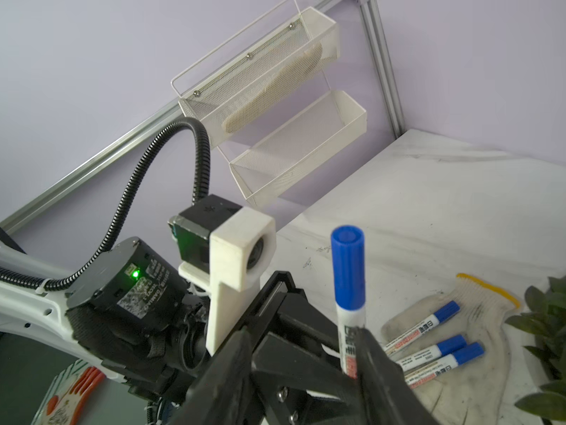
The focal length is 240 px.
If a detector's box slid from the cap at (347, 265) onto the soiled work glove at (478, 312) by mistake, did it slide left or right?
Right.

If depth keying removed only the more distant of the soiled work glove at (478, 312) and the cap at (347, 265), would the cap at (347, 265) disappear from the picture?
No.

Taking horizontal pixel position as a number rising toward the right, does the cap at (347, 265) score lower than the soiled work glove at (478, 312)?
Yes.

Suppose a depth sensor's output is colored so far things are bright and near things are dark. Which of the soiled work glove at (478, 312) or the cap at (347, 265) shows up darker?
The cap.

